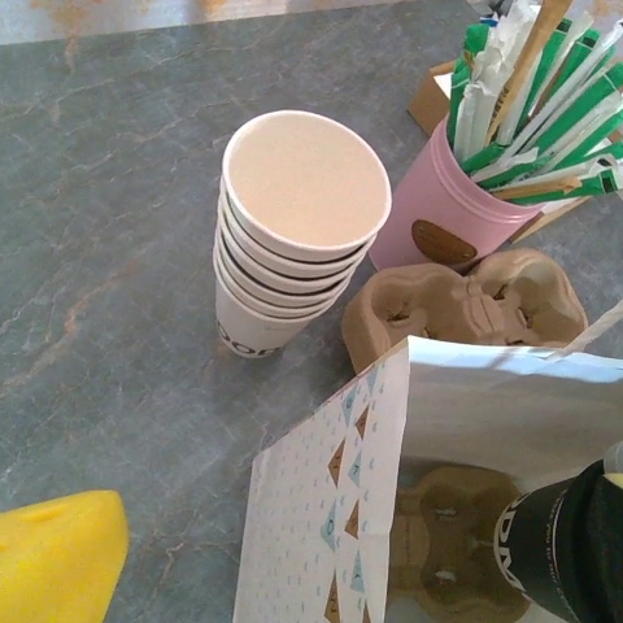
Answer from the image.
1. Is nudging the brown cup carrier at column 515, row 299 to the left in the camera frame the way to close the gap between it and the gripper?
yes
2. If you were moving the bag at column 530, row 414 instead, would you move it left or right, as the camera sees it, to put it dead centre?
left
